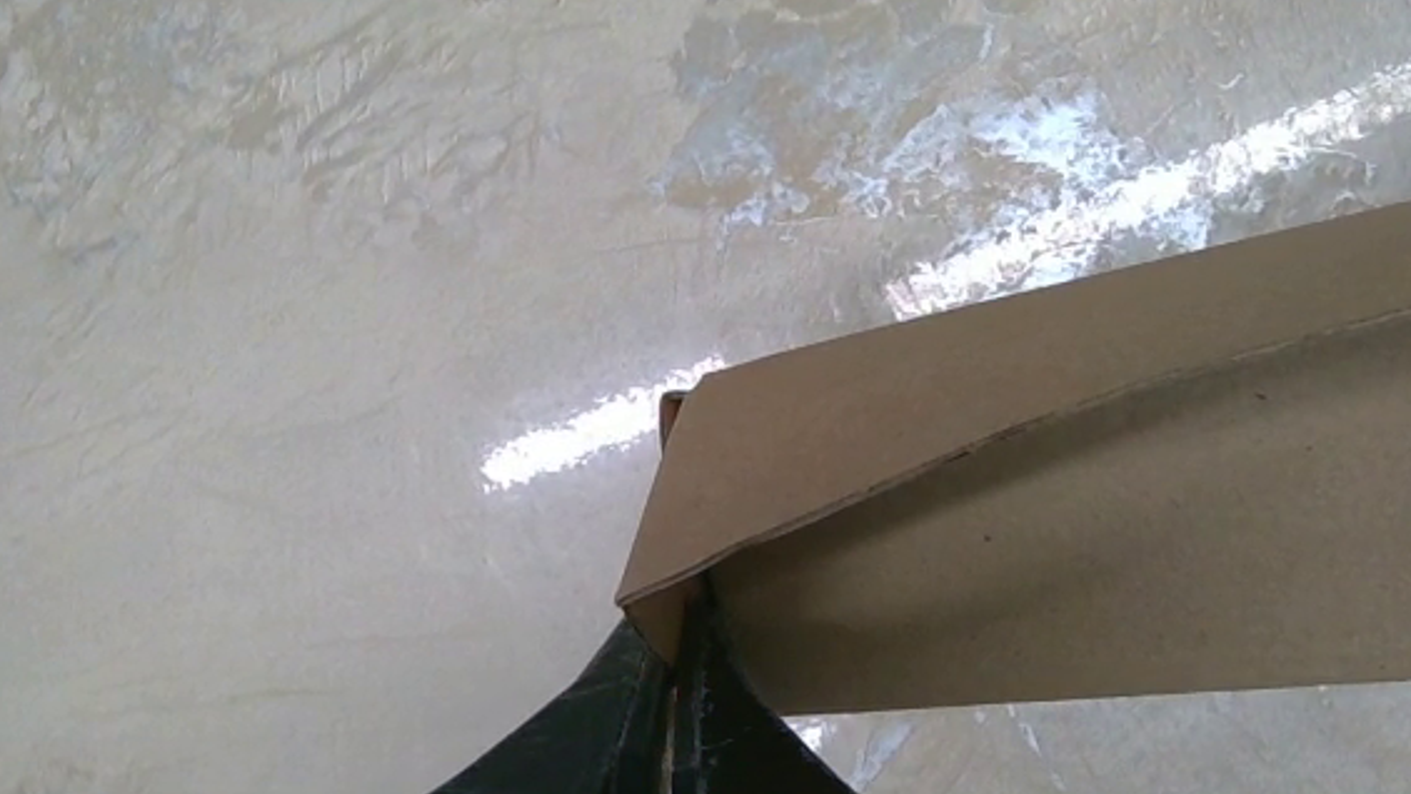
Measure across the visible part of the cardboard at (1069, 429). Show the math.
True size ≈ 5.6 cm
Endpoints: (1061, 286), (1084, 695)
Size in the image = √((1084 − 1061)² + (695 − 286)²) = 410 px
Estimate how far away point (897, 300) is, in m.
0.228
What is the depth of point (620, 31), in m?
0.240
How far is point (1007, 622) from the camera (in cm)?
12.9
